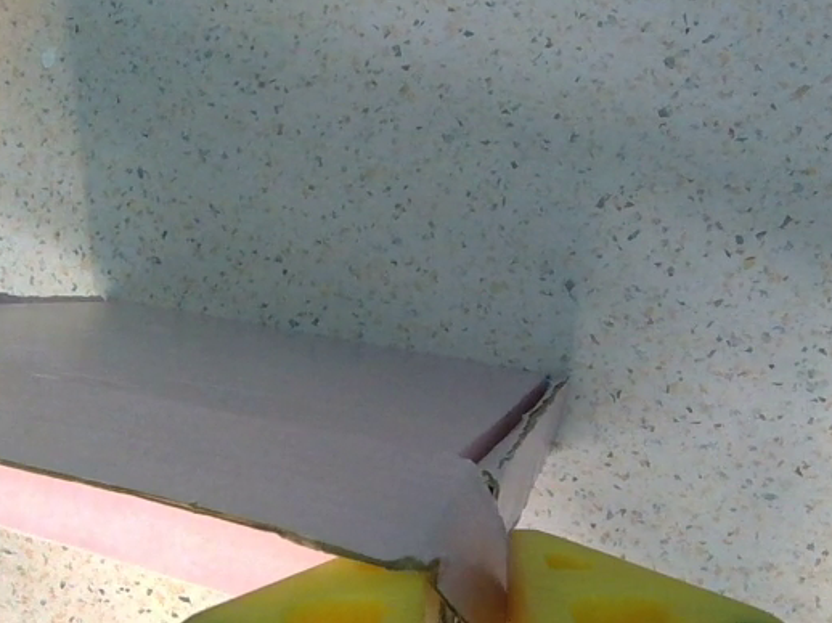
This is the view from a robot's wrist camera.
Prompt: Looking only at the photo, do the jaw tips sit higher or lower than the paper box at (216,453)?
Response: lower

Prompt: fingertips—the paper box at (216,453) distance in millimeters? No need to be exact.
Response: 45mm

